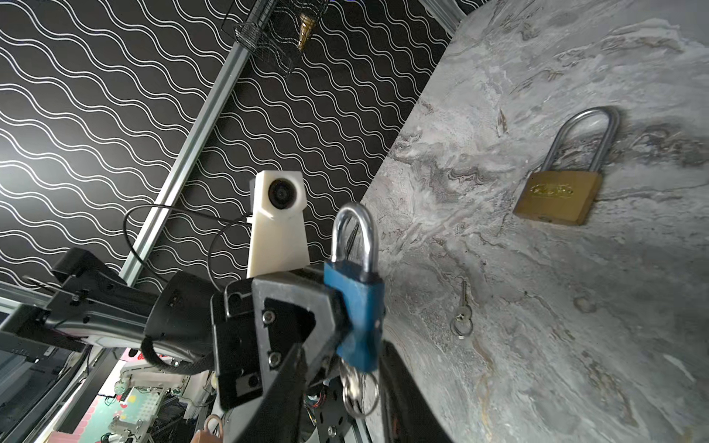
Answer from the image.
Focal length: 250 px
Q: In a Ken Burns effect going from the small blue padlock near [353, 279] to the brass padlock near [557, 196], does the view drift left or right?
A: right
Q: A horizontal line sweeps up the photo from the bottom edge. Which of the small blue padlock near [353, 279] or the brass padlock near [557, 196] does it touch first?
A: the small blue padlock
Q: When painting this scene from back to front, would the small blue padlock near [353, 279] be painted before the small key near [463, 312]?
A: no
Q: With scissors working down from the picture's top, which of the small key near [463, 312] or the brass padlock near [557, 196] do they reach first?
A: the brass padlock
